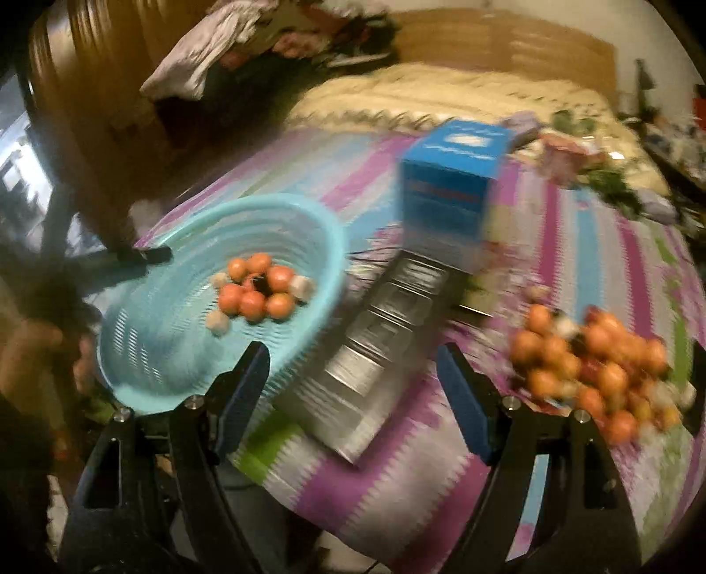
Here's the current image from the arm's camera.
The distance between the lens and the blue box at (450,194) is 19.9 cm.
The distance from the camera to the striped bedspread at (574,230) is 36.7 cm.
Looking at the spot at (323,436) and the spot at (471,296), the one further back is the spot at (471,296).
From the viewpoint, the spot at (178,92) is farther than the spot at (269,480) by approximately 63.0 cm.
